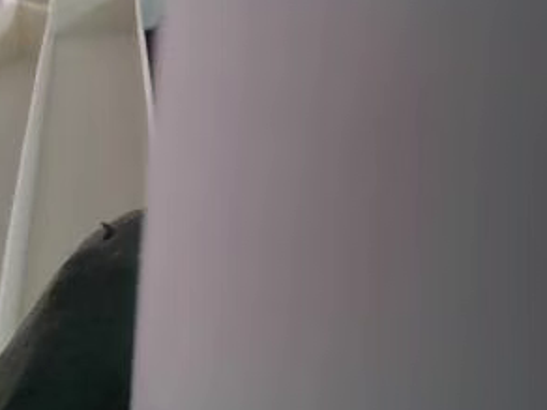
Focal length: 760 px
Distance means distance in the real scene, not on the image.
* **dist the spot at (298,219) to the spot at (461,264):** 1.6 centimeters
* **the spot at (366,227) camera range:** 6.9 centimeters
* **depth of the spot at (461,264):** 6.5 centimeters
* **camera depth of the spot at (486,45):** 6.2 centimeters
